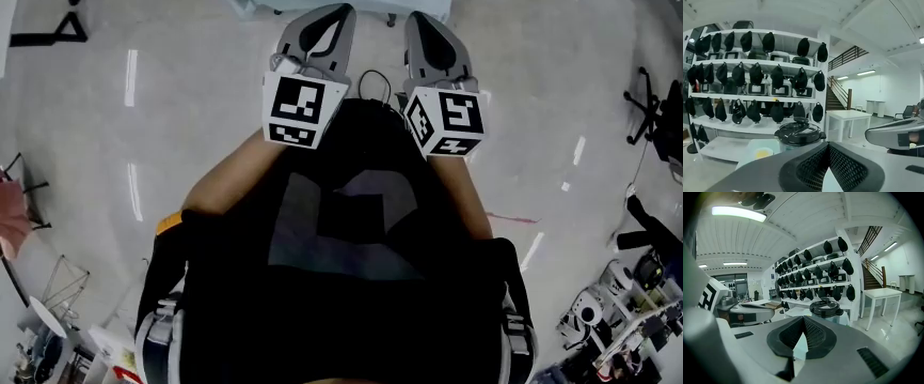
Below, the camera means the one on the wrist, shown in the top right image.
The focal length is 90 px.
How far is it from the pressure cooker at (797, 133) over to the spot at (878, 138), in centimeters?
37.7 centimeters.
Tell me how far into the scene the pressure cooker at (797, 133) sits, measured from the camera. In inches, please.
16.1 inches.
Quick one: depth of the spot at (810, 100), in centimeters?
110.3 centimeters.
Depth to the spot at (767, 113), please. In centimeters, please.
219.4 centimeters.
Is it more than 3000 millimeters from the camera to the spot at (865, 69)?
Yes.
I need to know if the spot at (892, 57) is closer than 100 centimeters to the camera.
No.
